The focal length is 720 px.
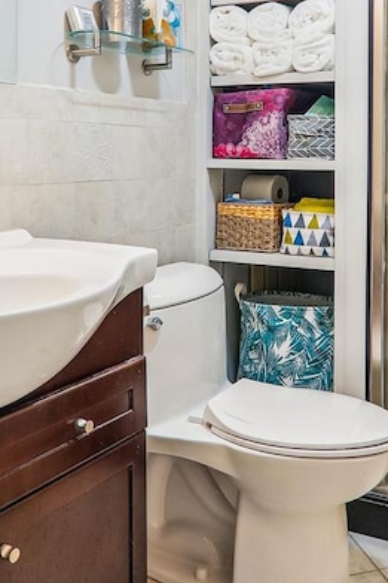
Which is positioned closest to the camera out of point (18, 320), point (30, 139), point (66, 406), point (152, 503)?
point (18, 320)

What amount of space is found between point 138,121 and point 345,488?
3.75 ft

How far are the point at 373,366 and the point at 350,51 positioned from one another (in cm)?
97

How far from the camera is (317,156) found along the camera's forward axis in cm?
221

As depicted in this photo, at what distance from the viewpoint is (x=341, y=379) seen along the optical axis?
7.47 ft

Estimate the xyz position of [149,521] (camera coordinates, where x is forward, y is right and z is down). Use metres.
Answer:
(2.13, -0.11, 0.61)

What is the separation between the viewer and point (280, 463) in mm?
1756

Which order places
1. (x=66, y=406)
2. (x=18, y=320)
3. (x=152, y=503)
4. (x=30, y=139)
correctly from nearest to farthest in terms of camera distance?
(x=18, y=320) < (x=66, y=406) < (x=30, y=139) < (x=152, y=503)

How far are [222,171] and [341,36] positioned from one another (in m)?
0.65

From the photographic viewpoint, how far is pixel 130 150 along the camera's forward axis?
2081 mm

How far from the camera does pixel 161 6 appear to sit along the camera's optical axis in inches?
77.3

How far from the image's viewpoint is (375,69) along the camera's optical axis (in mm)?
2081

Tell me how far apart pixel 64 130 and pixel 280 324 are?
3.09 ft

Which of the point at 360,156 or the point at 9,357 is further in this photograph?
the point at 360,156

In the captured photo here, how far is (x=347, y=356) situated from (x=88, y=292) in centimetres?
129

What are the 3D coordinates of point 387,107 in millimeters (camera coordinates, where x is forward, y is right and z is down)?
(2115, 595, -563)

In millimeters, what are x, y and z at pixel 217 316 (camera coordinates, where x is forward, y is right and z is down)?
(2163, 74, 63)

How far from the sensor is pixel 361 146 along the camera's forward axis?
6.96 feet

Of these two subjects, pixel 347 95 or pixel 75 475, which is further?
pixel 347 95

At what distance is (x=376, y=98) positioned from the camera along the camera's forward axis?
6.88 feet

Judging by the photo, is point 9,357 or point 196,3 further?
point 196,3

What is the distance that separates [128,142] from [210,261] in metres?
0.57

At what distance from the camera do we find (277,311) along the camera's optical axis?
2.34 meters
